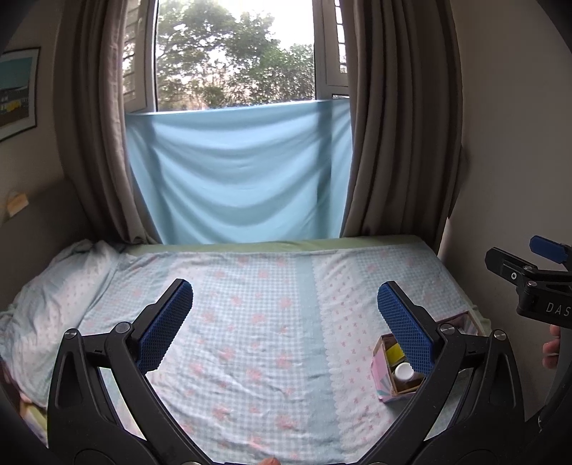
the spot at pixel x=260, y=330 depth estimate (centimetres): 61.1
range to the spot at pixel x=437, y=177 (centimetres): 87.1
farther from viewpoint the spot at pixel x=218, y=169 vs the spot at pixel x=117, y=306: spot at pixel x=218, y=169
farther one between the spot at pixel x=423, y=301 and the spot at pixel x=234, y=169: spot at pixel x=234, y=169
the spot at pixel x=355, y=193 z-depth (centimetres): 95.1
dist the spot at pixel x=437, y=177 to the spot at pixel x=234, y=169 (centimetres): 101.5
direct distance the spot at pixel x=218, y=169–the spot at pixel x=117, y=306 (centimetres): 81.8
